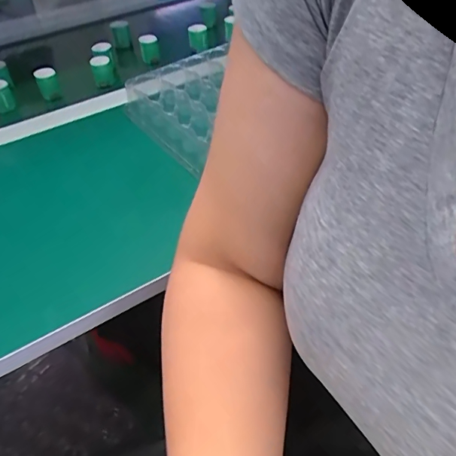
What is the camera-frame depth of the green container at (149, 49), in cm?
69.1
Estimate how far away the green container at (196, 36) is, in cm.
72.0
